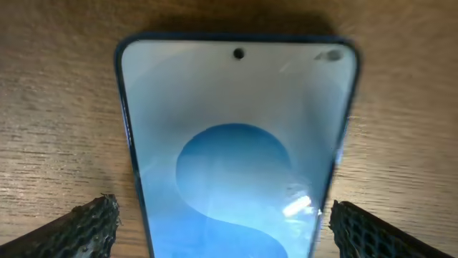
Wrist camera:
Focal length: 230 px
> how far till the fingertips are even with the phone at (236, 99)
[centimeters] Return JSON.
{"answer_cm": 0.6}
